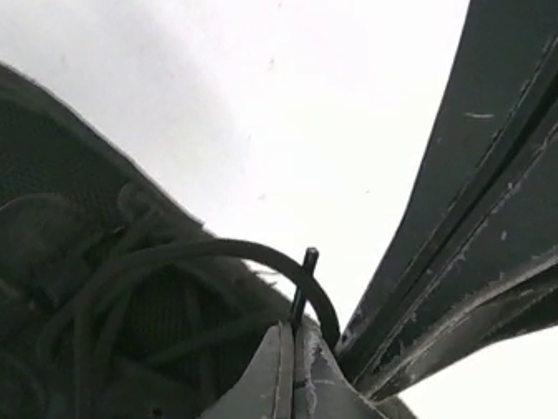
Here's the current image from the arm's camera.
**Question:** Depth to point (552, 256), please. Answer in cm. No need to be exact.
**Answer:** 9 cm.

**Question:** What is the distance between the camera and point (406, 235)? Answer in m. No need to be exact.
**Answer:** 0.11 m.

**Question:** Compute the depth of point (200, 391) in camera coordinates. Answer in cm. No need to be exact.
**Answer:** 16 cm.

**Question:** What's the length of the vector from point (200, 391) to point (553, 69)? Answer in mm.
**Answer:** 116 mm.

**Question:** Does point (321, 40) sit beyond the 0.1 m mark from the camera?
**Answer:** Yes.

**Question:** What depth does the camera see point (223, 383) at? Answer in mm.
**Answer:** 164 mm.

